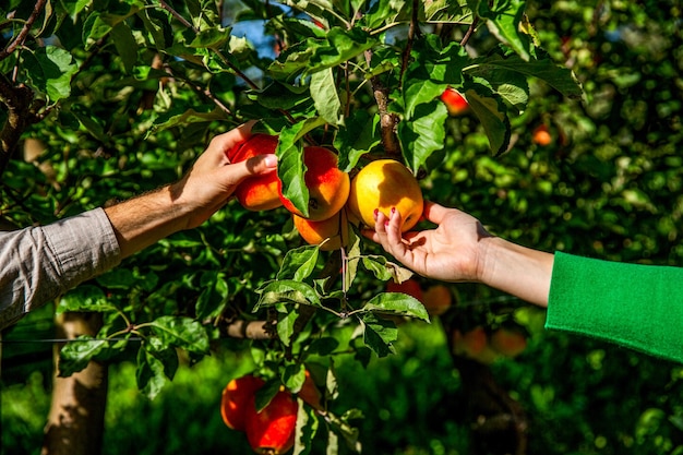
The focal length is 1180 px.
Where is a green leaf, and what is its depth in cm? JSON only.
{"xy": [528, 70], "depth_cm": 117.7}
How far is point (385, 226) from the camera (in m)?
1.26
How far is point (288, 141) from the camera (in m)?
1.16
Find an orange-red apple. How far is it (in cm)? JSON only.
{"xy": [256, 184], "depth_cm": 129.8}
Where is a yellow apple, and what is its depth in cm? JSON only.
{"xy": [385, 193], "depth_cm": 122.6}
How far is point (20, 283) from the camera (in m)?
1.33
